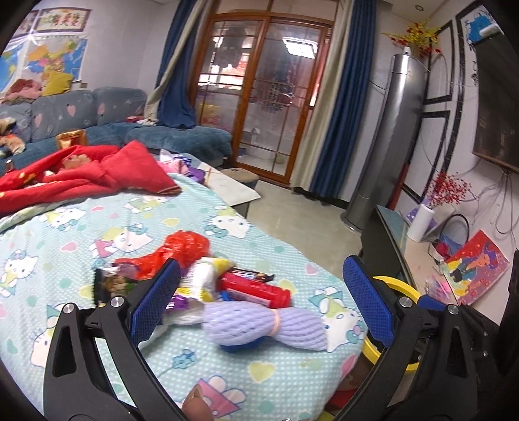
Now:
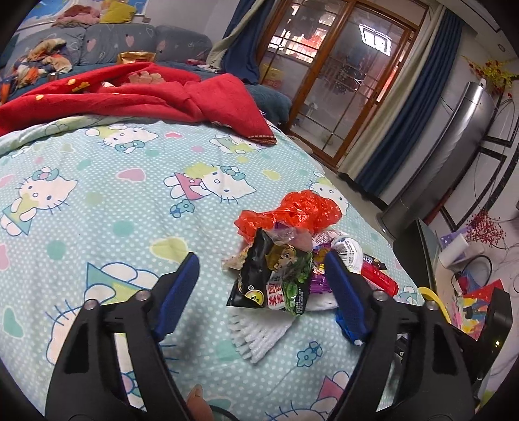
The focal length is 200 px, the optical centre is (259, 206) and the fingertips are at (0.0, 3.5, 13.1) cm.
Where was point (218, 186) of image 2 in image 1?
[123, 243]
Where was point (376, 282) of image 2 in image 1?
[256, 295]
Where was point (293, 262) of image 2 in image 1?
[123, 286]
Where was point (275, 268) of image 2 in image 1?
[113, 291]
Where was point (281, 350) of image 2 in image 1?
[159, 355]
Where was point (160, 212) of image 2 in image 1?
[85, 270]
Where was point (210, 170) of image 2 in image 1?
[120, 232]
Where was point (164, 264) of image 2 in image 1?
[86, 301]
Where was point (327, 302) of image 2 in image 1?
[189, 317]
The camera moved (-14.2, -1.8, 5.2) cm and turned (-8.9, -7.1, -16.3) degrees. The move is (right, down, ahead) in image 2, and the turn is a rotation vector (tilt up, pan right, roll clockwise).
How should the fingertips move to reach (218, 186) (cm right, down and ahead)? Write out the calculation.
Same point in image 1: (123, 243)
Lens distortion: too large to triangulate
Depth ~ 25.1 cm
Right of the camera = (x - centre x) * depth / focal length = (218 - 259) * 25.1 / 200 = -5.1 cm
Down from the camera = (y - centre y) * depth / focal length = (186 - 206) * 25.1 / 200 = -2.5 cm
From the fingertips = (right, down, depth) - fingertips = (-5.1, -2.5, 25.1) - (0.0, 3.5, 13.1) = (-5.1, -6.0, 12.0) cm
Between the fingers? no
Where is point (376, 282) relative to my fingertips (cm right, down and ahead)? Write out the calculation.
Same point in image 1: (256, 295)
Lens distortion: too large to triangulate
Depth ~ 20.1 cm
Right of the camera ~ 14.3 cm
Down from the camera ~ 9.4 cm
From the fingertips = (right, down, depth) - fingertips = (14.3, 9.4, 20.1) - (0.0, 3.5, 13.1) = (14.3, 5.9, 7.0) cm
Between the fingers? no
